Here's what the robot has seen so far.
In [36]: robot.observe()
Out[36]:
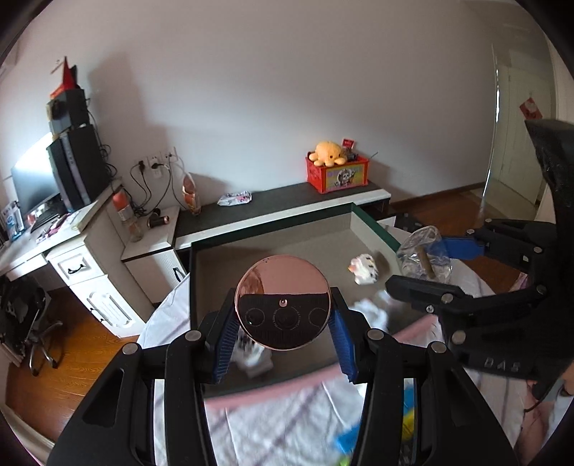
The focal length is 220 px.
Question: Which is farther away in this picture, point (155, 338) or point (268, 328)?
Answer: point (155, 338)

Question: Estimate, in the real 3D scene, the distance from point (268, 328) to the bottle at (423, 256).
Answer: approx. 11.0 centimeters

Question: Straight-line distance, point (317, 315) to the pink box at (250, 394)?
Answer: approx. 12.3 centimeters

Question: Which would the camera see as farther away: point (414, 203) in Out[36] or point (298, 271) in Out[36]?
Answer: point (414, 203) in Out[36]

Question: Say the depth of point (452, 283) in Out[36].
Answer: approx. 25.9 centimeters

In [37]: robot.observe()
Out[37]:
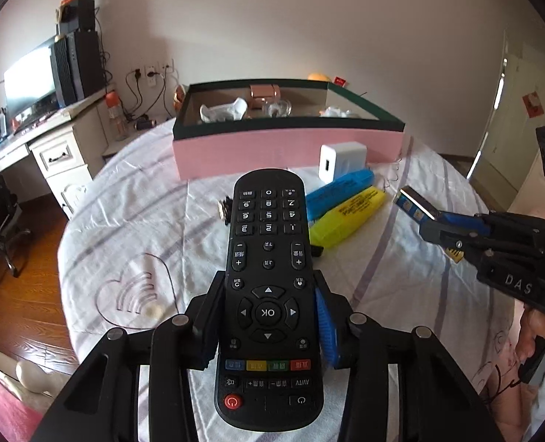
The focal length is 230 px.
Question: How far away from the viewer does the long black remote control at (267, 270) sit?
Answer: approx. 10.5 centimeters

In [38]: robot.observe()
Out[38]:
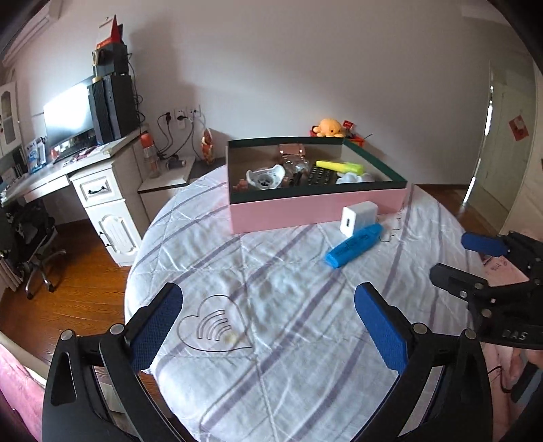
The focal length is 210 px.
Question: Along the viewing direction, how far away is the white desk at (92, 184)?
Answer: approx. 72.7 centimeters

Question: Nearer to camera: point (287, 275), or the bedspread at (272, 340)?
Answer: the bedspread at (272, 340)

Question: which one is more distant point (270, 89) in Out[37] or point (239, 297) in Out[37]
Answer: point (270, 89) in Out[37]

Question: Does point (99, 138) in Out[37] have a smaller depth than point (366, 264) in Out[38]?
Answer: no

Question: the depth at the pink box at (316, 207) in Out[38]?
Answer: approx. 26.9 centimeters

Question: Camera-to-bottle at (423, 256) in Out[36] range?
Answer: approx. 12.6 centimeters

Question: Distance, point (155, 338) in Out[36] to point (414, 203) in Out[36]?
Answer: approx. 210.6 centimeters

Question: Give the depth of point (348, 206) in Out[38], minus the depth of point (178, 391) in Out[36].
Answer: 23.0 centimeters

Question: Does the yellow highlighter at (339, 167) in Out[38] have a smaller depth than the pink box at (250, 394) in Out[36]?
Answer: no

